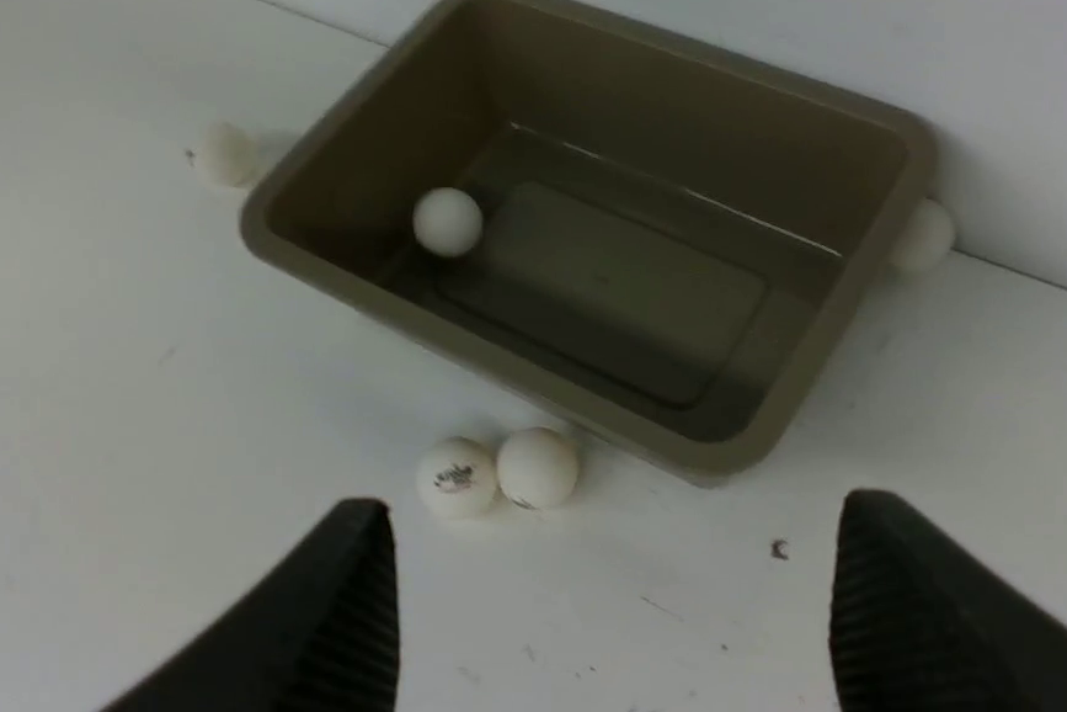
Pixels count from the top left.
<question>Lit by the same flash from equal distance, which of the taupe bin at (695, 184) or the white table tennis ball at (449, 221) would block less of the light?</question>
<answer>the white table tennis ball</answer>
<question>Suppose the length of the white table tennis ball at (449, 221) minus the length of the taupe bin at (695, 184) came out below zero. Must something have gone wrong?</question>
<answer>no</answer>
